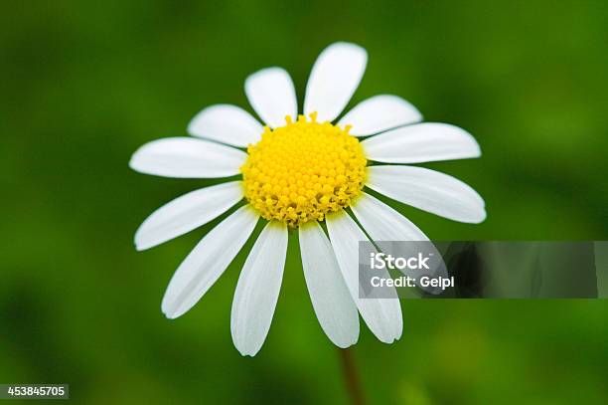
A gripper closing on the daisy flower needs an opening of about 27 millimeters.
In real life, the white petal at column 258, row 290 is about 10 millimeters long.
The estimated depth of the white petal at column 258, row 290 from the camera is 75 millimeters.
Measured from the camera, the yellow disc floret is 78 millimeters away.
